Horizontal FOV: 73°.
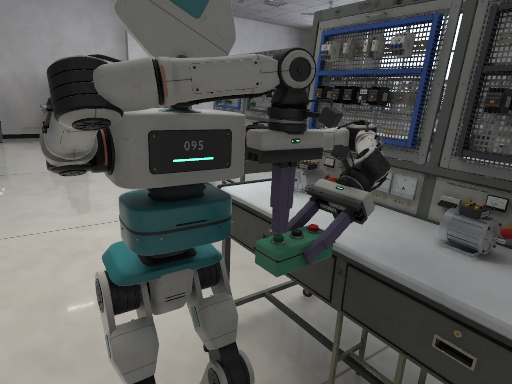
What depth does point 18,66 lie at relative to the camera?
24.870ft

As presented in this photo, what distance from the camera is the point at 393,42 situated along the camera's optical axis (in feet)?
4.298

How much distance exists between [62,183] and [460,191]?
4.614m

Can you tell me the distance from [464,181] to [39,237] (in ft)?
10.092

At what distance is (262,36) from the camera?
1076.8 cm

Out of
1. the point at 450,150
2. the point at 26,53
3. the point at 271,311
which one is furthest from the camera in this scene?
the point at 26,53

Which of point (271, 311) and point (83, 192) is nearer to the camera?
point (271, 311)

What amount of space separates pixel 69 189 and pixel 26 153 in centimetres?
285.7

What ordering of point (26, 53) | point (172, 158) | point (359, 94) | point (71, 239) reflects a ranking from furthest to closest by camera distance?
1. point (26, 53)
2. point (71, 239)
3. point (359, 94)
4. point (172, 158)

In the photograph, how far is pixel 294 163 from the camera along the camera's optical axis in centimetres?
57.1

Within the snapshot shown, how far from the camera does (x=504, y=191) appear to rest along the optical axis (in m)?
1.112

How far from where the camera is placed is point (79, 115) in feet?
1.440

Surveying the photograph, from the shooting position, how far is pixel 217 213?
883mm

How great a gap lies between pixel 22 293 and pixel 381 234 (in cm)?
213.1

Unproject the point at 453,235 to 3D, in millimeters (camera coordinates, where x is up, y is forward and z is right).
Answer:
(-136, 1073, 617)

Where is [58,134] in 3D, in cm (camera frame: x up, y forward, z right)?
(9.3, 55.5, -31.9)

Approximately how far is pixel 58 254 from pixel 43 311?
75.2 centimetres

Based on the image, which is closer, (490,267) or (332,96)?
(490,267)

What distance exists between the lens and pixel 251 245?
153.1cm

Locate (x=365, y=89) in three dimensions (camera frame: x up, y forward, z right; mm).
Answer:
(426, 1430, 455)

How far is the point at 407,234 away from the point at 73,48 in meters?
9.098

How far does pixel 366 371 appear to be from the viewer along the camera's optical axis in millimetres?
1449

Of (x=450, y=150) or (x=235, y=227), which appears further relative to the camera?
(x=235, y=227)
